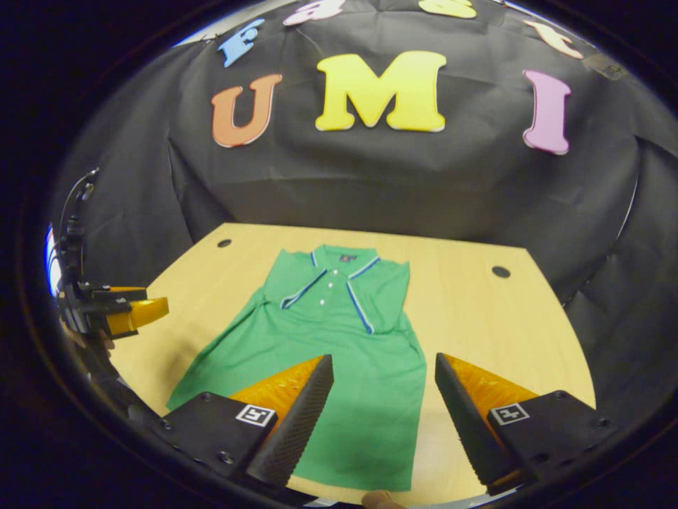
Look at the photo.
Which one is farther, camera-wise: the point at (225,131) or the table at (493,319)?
The point at (225,131).

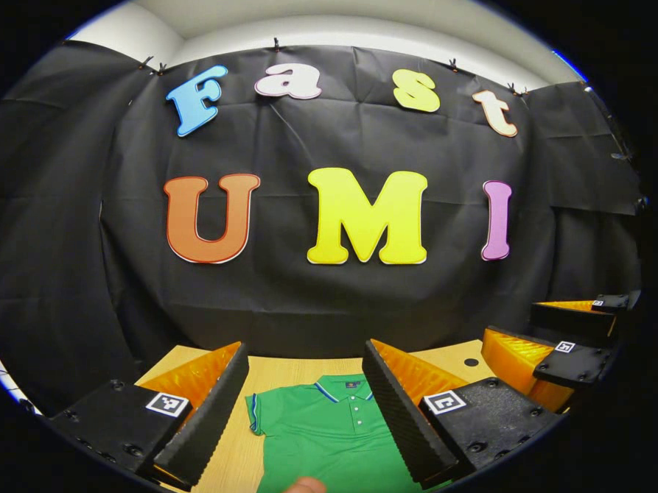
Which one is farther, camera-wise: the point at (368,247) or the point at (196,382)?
The point at (368,247).

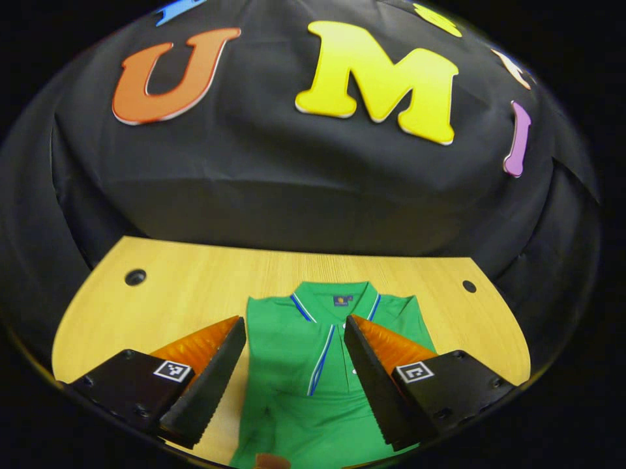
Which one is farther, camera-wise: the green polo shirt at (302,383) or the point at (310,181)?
The point at (310,181).

